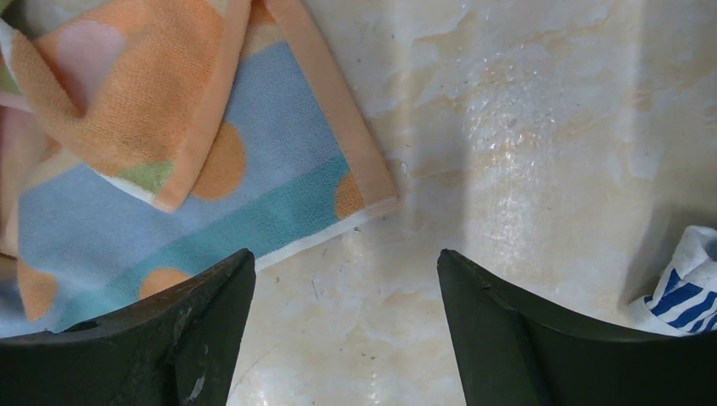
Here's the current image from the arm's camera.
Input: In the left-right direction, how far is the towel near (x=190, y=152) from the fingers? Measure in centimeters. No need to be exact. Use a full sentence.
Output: Measured sideways from the fingers, the position of the towel near (x=190, y=152) is 8 centimeters to the left.
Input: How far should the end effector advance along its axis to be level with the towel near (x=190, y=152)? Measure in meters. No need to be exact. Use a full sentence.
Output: In the pointing direction, the distance still to close between the jaws and the towel near (x=190, y=152) is 0.06 meters.
